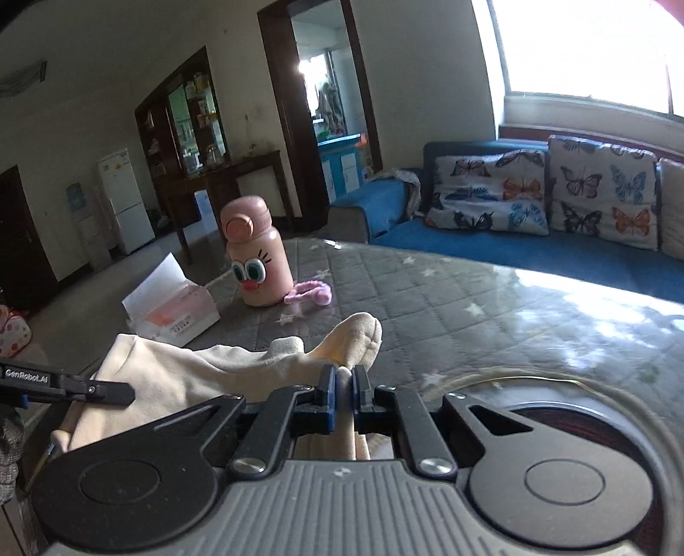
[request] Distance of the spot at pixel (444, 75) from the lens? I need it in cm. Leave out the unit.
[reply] 144
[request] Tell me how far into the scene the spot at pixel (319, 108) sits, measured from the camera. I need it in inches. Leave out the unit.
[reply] 132
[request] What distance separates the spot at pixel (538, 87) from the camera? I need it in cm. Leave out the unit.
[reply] 162
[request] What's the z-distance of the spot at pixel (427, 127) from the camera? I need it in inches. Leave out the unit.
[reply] 66
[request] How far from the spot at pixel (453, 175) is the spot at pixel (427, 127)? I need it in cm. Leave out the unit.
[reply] 44
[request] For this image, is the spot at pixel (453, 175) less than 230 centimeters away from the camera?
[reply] yes
